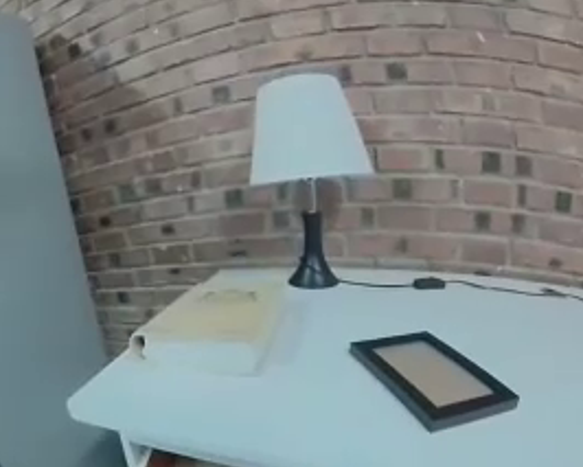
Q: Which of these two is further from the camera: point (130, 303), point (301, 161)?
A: point (130, 303)
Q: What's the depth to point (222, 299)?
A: 47.3 centimeters
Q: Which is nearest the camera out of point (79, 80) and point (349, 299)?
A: point (349, 299)
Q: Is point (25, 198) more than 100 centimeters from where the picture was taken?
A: nope
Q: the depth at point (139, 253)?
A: 85.5 centimeters
